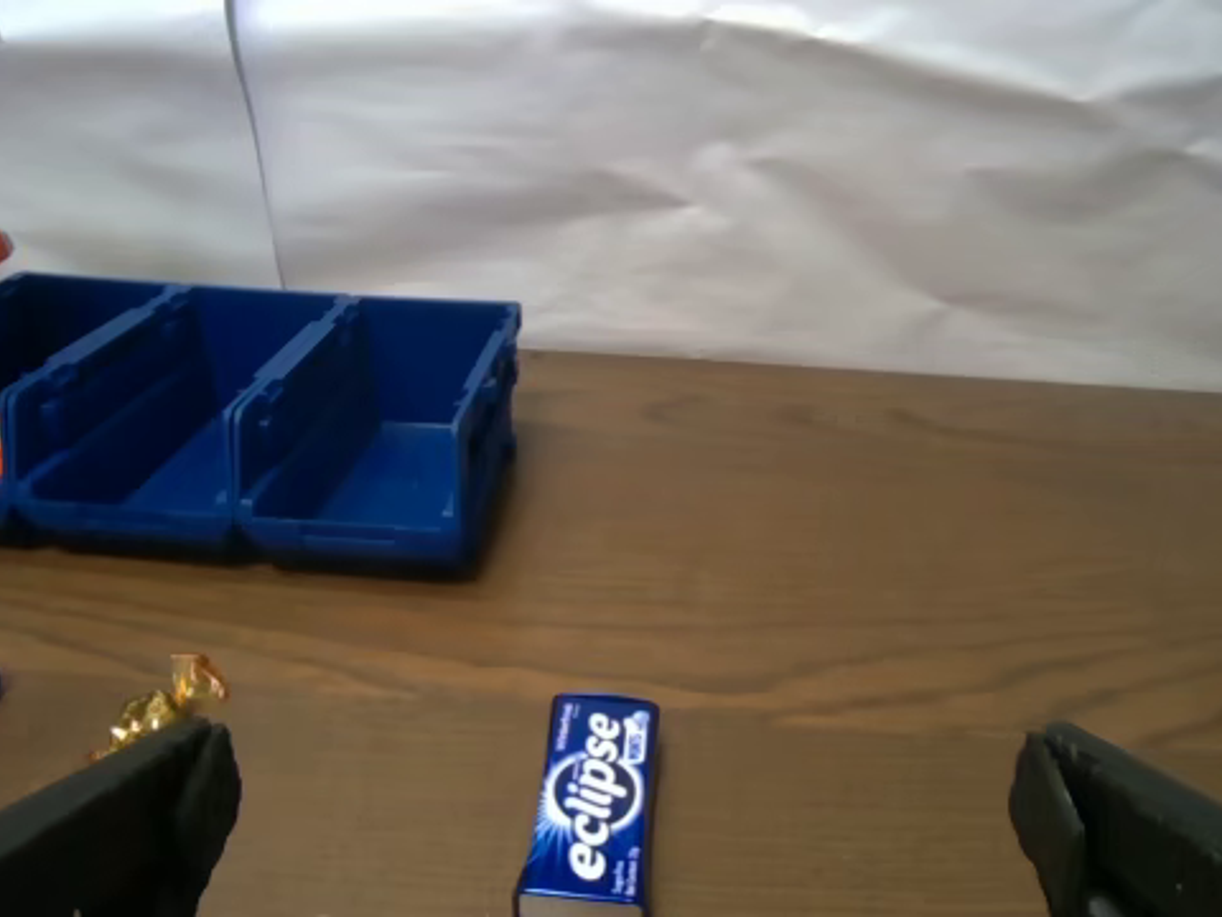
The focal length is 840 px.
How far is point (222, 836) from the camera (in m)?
0.10
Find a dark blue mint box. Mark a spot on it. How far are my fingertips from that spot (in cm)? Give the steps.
Where the fingertips would meet: pixel (636, 723), depth ≈ 9.9 cm
Dark blue mint box: pixel (584, 874), depth ≈ 24.2 cm
Forward = object depth − fingertip depth = 24.2 − 9.9 = 14.3 cm
Right of the fingertips ≈ -1.5 cm
Down from the fingertips ≈ 8.8 cm
Straight-line distance = √(forward² + right² + down²) = √(14.3² + (-1.5)² + 8.8²) = 16.9 cm
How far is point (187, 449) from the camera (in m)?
0.47
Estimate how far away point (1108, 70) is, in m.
0.50
